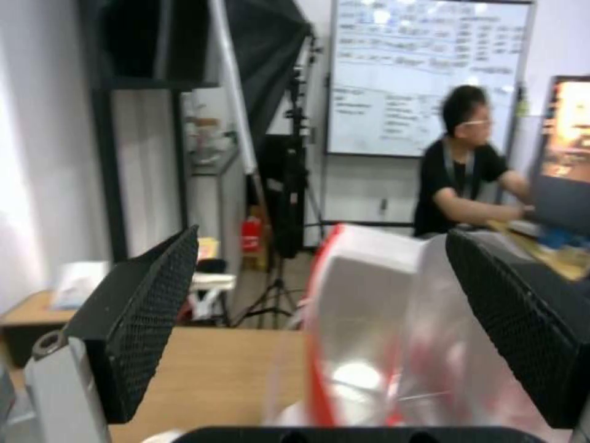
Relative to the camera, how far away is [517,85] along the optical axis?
225.7 cm

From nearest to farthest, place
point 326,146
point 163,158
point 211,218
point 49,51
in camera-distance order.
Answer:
point 49,51
point 163,158
point 211,218
point 326,146

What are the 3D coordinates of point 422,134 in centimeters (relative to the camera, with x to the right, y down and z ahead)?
(97.0, -50.6, 229.3)

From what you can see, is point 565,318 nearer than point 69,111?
Yes

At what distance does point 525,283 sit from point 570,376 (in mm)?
20

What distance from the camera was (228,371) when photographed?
597 millimetres

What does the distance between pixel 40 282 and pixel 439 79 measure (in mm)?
2432

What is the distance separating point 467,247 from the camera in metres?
0.109

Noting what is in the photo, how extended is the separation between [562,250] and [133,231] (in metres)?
1.809

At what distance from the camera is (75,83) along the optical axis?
731mm

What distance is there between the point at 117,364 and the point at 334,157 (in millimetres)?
2552

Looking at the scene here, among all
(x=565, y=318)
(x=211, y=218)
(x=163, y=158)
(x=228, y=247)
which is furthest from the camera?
(x=228, y=247)

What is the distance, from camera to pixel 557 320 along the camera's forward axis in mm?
71

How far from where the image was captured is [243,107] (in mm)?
1087

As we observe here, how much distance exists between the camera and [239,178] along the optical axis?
232.7cm

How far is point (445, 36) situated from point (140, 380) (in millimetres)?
2596

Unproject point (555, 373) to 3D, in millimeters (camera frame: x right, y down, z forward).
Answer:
(63, 27, 72)

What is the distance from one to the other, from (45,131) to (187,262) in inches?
29.81

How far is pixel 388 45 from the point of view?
2.159 meters

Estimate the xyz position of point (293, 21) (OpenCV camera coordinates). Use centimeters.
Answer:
(-1.1, -57.5, 114.2)

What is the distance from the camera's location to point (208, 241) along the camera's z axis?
4.144 ft

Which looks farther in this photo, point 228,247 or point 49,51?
point 228,247

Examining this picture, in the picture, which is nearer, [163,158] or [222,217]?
[163,158]
